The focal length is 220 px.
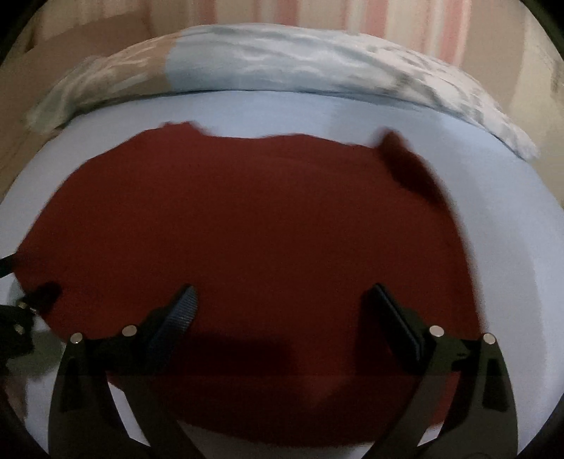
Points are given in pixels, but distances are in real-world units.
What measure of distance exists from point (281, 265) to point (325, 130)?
0.24m

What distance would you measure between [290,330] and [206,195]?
0.387ft

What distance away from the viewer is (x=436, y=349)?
5.5cm

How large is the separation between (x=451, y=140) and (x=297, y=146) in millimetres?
340

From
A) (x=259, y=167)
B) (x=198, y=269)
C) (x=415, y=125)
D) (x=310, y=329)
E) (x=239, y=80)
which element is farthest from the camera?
(x=239, y=80)

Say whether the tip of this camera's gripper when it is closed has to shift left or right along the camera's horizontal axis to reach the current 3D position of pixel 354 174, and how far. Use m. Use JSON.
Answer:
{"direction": "right", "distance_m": 0.063}

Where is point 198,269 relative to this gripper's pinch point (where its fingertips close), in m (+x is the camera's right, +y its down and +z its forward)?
(-0.055, -0.009, 0.001)

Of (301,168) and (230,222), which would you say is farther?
(301,168)

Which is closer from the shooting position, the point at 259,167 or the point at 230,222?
the point at 230,222

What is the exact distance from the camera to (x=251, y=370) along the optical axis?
0.10 metres

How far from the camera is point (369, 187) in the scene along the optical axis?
0.17m

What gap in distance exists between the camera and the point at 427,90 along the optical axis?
1.099 feet

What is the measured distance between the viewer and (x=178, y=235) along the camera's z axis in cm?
14.6

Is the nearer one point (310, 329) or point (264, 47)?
point (310, 329)

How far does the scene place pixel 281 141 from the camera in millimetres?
222

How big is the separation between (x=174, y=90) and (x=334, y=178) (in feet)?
1.65

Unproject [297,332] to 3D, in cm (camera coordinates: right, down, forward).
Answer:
(0.8, 5.8, 10.8)

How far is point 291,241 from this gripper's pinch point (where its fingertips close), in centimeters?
2.9

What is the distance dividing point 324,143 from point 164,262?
189mm

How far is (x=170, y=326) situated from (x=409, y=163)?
218 millimetres

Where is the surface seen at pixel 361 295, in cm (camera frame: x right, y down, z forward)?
(4.7, 4.1, 11.9)

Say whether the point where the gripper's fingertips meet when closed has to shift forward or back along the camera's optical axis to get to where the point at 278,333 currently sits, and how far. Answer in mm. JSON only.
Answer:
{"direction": "back", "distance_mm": 22}

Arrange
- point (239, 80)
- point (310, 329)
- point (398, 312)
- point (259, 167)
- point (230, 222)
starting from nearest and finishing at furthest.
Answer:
point (398, 312) → point (310, 329) → point (230, 222) → point (259, 167) → point (239, 80)

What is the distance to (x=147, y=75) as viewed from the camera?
0.38 m

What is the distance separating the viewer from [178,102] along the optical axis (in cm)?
39.3

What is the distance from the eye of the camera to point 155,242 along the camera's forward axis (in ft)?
0.47

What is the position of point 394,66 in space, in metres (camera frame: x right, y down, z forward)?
(0.247, -0.347, 0.335)
